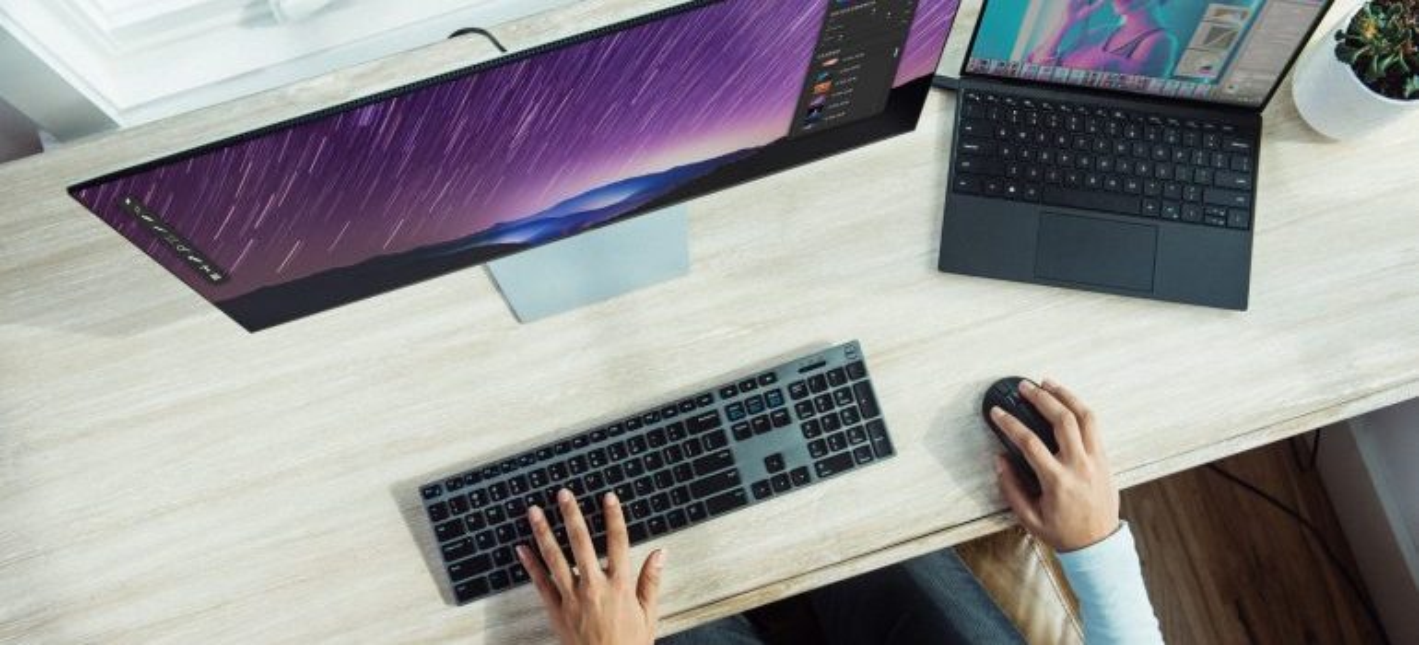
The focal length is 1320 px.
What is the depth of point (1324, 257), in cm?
126.6
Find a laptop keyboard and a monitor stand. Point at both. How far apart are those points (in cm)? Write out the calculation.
Laptop keyboard: at (1104, 161), depth ~ 127.8 cm
Monitor stand: at (596, 264), depth ~ 123.0 cm
Difference across the image ~ 49.8 cm
Depth difference = 127.8 - 123.0 = 4.8 cm
Distance = sqrt(difference across the image**2 + depth difference**2) = sqrt(49.8**2 + 4.8**2) = 50.0 cm
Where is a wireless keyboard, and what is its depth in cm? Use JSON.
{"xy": [664, 465], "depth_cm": 122.5}
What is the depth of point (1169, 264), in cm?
126.4
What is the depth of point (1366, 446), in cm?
173.1
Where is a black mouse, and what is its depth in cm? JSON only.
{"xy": [1027, 417], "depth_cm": 121.8}
